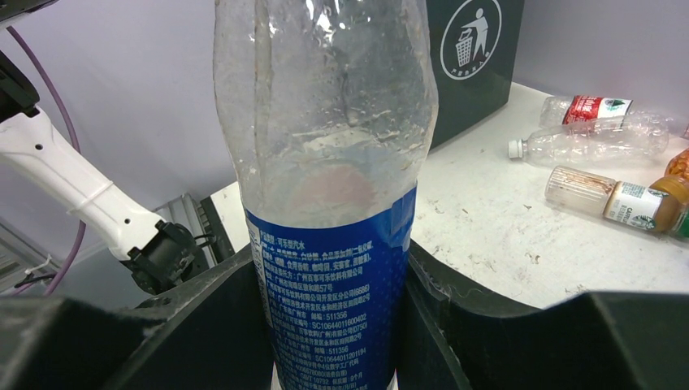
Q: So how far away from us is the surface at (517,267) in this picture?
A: 0.468 m.
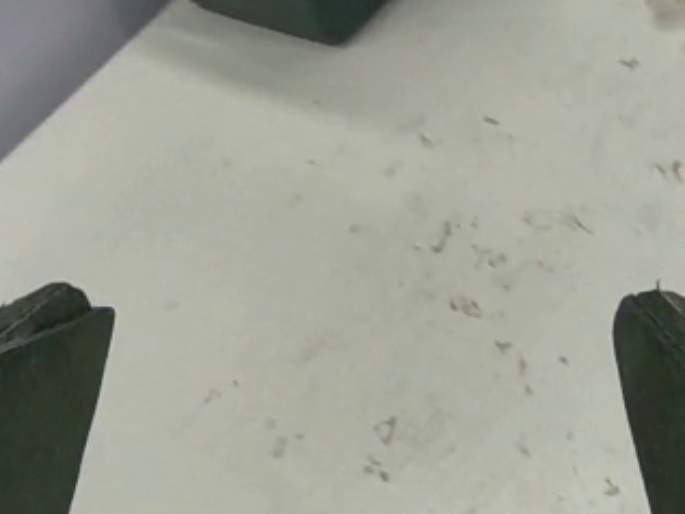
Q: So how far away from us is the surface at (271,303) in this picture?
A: 0.567 m.
